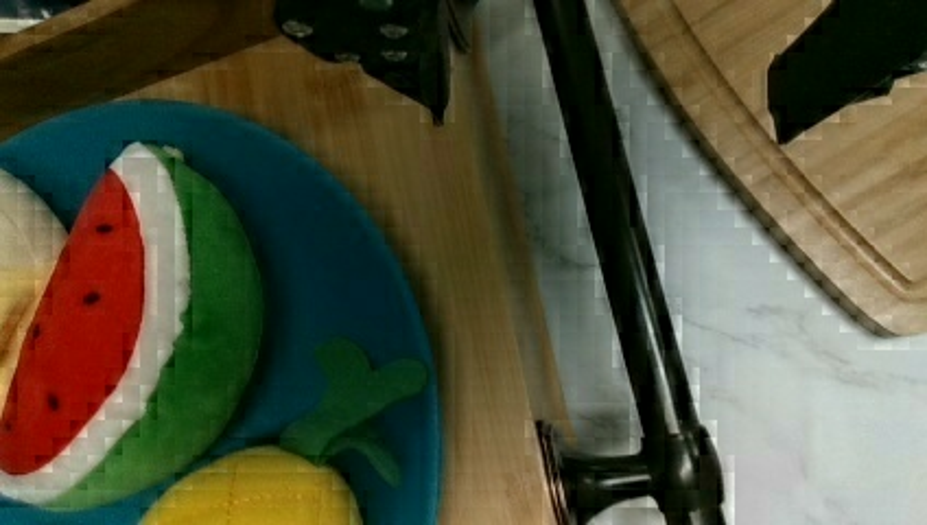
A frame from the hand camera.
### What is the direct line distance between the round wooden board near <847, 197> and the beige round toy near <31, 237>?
344 millimeters

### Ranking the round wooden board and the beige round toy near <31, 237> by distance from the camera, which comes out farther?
the round wooden board

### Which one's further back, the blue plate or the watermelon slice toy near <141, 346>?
the blue plate

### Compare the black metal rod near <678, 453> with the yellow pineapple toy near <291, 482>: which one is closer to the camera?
the yellow pineapple toy

